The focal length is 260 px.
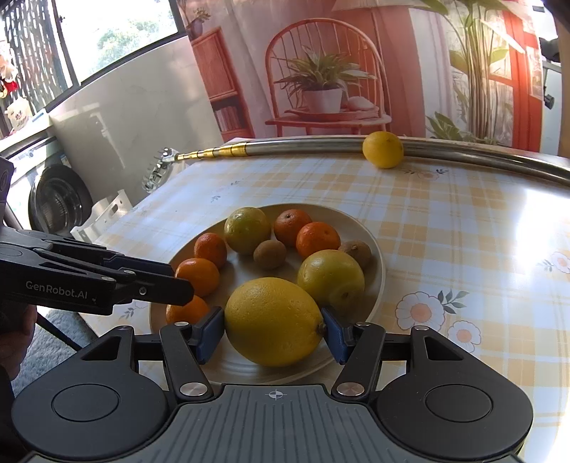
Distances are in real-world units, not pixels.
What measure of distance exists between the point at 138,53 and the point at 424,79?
134.0cm

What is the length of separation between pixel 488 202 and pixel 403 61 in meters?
0.57

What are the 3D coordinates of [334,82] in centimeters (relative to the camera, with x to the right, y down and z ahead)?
(19.5, -52.5, 70.7)

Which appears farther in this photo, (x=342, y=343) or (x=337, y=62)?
(x=337, y=62)

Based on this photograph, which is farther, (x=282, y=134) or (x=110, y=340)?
(x=282, y=134)

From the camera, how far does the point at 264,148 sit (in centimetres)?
50.0

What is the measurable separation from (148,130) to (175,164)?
78.4cm

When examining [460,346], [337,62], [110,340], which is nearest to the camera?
[110,340]

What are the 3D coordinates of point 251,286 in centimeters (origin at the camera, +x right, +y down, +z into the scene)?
(-1.0, 1.8, 12.9)

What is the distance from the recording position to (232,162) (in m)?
0.53

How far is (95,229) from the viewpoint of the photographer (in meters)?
0.97

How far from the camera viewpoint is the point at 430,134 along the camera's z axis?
0.65 m

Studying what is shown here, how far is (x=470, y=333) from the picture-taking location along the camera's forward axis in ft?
0.47

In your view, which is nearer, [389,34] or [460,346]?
[460,346]

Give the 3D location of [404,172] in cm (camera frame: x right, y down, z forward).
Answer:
(18.4, -10.7, 33.2)

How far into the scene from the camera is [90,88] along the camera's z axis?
99.1 cm

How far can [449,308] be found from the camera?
0.17 m

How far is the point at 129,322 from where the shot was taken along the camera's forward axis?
9.54 inches

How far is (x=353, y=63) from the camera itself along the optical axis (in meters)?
0.63

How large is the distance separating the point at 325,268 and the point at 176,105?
136.7 centimetres

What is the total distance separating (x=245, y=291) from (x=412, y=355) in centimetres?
8.2

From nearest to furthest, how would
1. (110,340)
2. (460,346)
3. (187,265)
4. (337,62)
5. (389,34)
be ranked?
(110,340)
(460,346)
(187,265)
(389,34)
(337,62)

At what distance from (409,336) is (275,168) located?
0.40 m
